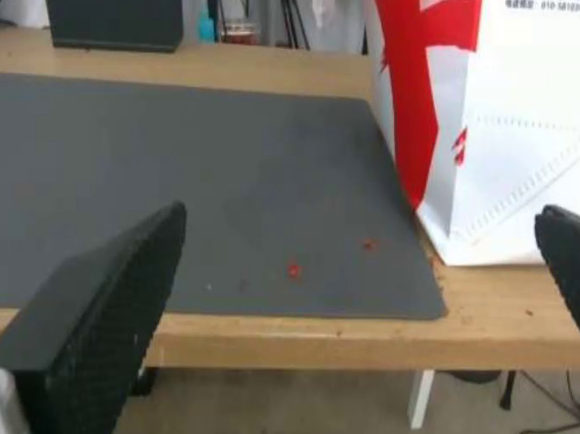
How much more distant from the viewpoint is the point at x=269, y=3 than the point at x=192, y=345? About 224.1 centimeters.
Which is nearest the camera out of the point at x=195, y=389 and the point at x=483, y=143? The point at x=483, y=143.
Which object, the point at x=313, y=125 or the point at x=459, y=296, has more distance to the camera? The point at x=313, y=125.
